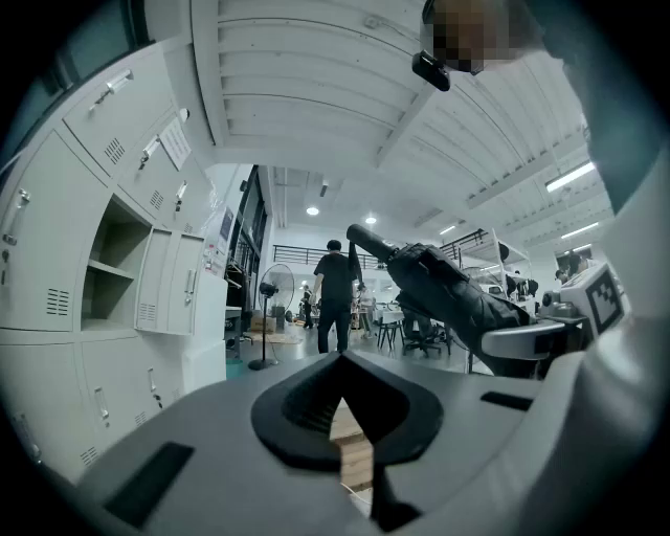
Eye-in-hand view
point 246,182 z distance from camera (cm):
241.0
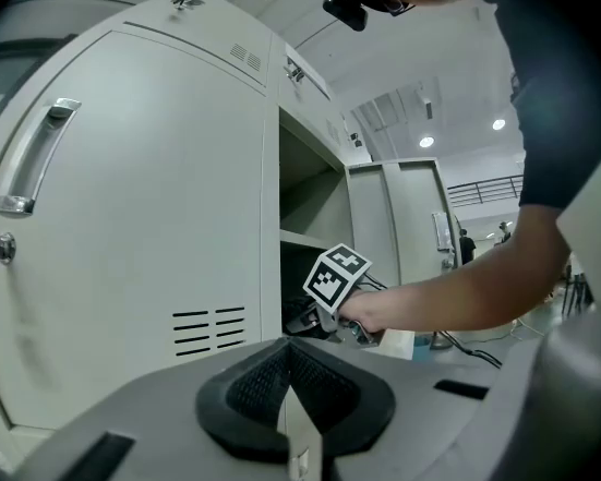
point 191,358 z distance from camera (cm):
9.6
